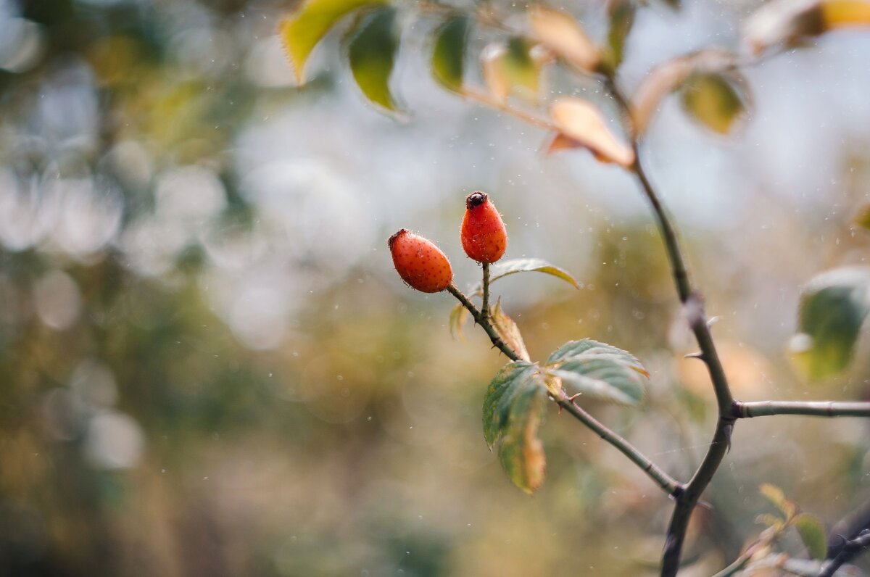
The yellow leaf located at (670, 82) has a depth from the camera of 0.205m.
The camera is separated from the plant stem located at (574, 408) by 0.223m.
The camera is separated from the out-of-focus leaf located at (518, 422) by 0.197m.
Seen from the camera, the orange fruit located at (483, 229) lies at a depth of 0.235m.
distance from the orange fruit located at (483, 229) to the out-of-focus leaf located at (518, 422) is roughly 0.061m
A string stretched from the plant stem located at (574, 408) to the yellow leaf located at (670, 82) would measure 0.085m.
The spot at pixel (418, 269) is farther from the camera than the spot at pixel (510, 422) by 0.032m.
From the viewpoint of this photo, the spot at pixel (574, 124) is 0.211m away.
